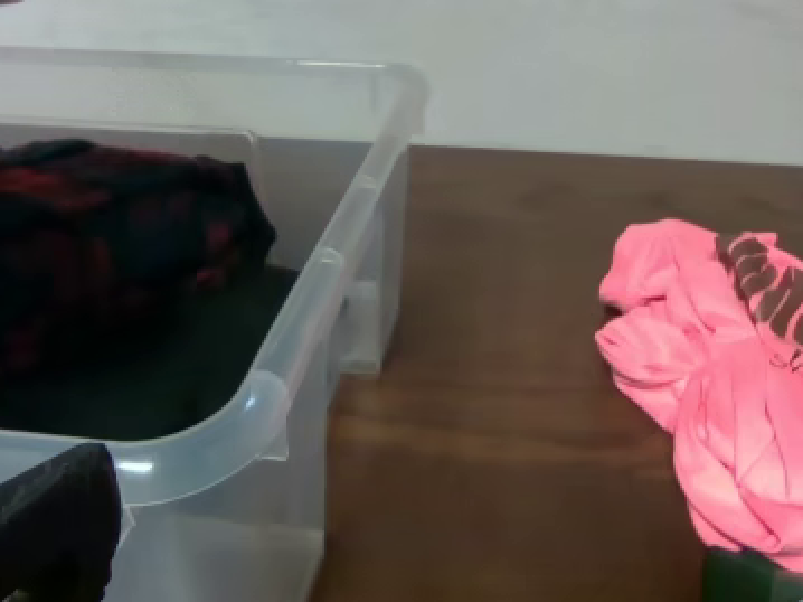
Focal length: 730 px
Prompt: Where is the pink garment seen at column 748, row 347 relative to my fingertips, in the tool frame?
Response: right 0.123 m; down 0.110 m; forward 0.210 m

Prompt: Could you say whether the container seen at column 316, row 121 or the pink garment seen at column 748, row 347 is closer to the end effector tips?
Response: pink garment

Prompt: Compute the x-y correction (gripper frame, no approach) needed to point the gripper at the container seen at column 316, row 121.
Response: left 0.087 m; down 0.030 m

